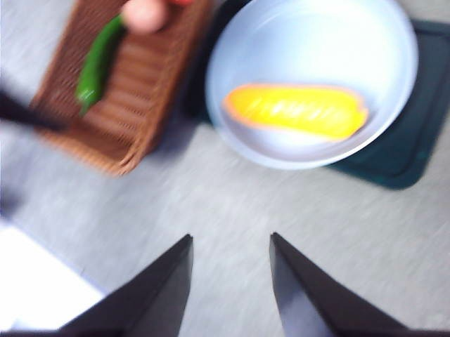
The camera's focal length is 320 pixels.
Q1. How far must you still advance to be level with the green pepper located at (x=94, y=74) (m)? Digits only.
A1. 0.332

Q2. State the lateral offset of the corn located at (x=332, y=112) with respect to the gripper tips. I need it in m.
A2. right by 0.089

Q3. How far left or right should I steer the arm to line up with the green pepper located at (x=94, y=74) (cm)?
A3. left by 17.9

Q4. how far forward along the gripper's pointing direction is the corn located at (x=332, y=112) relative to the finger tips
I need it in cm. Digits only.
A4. 17.5

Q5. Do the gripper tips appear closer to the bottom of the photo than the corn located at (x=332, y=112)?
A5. yes

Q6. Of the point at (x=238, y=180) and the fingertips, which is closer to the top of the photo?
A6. the point at (x=238, y=180)

